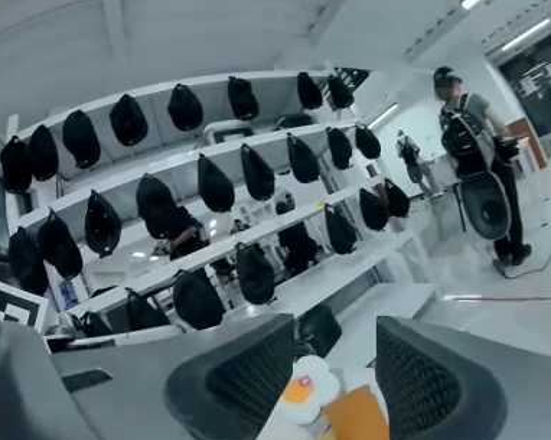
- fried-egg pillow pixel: column 303, row 394
